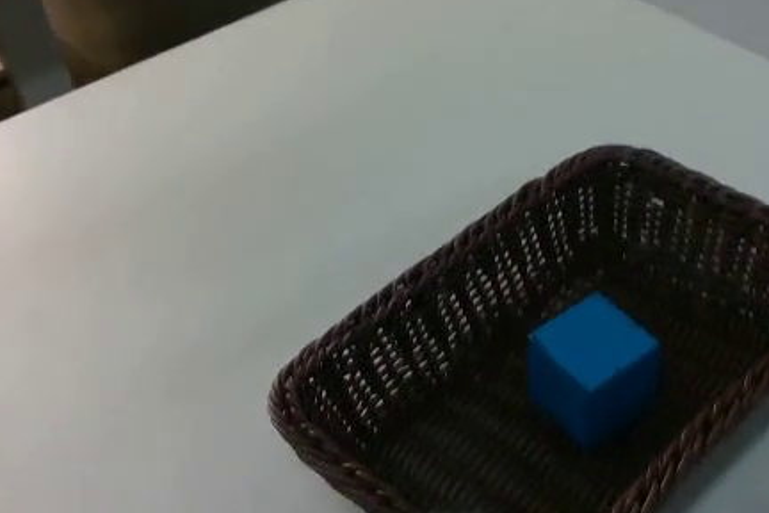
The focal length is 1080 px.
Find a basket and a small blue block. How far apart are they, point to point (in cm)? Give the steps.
Basket: pixel (404, 405), depth ≈ 59.8 cm
Small blue block: pixel (595, 360), depth ≈ 54.6 cm
Gap in the image plane ≈ 10.3 cm
Depth gap = 59.8 - 54.6 = 5.2 cm
Total distance = √(gap in the image plane² + depth gap²) = √(10.3² + 5.2²) = 11.5 cm
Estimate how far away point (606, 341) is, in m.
0.555
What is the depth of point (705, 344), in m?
0.629
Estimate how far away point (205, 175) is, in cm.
78.7
